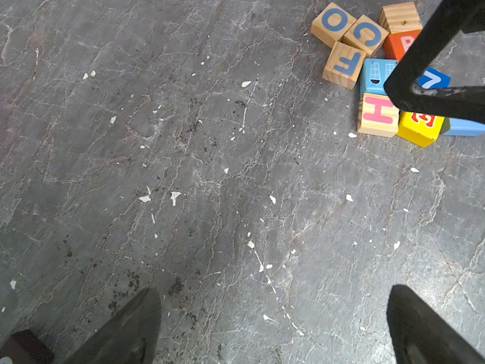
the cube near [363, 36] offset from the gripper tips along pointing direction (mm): 205
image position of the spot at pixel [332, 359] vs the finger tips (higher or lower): lower
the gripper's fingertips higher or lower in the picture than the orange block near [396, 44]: lower
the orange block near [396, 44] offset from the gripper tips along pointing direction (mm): 197
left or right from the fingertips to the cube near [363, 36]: right
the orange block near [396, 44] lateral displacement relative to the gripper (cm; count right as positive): +10.9
